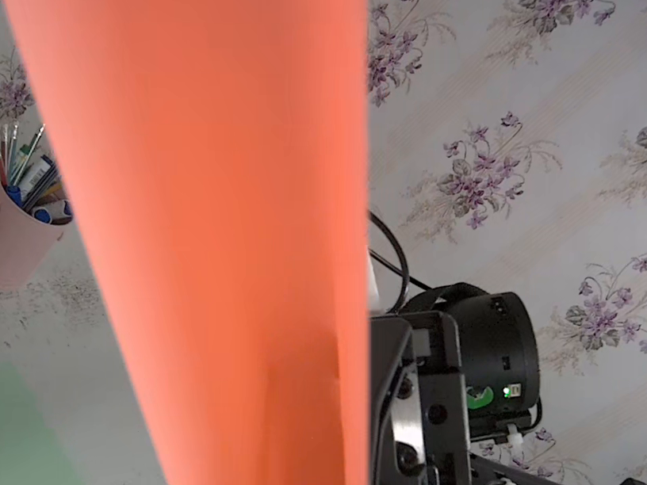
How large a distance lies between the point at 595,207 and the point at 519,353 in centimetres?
50.9

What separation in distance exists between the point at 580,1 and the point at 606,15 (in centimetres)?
3.4

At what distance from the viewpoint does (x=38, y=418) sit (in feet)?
1.788

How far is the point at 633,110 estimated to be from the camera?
27.77 inches

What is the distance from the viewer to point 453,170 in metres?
0.772

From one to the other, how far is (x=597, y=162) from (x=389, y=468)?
24.77 inches

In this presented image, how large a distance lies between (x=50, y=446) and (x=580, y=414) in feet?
2.183

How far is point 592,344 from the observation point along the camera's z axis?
71.8 cm

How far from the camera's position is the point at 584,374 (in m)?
0.721

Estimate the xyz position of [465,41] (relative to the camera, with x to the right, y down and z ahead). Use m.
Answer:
(0.182, -0.243, 0.765)

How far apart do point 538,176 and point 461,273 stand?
5.94 inches

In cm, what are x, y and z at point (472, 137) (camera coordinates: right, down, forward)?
(19.7, -12.7, 76.4)

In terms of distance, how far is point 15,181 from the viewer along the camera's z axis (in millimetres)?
583

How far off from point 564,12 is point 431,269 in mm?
336

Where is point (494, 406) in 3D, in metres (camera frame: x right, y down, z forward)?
(0.087, 0.080, 0.275)

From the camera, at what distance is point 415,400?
0.210 m

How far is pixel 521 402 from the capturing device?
277mm

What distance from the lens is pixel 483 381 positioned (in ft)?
0.895
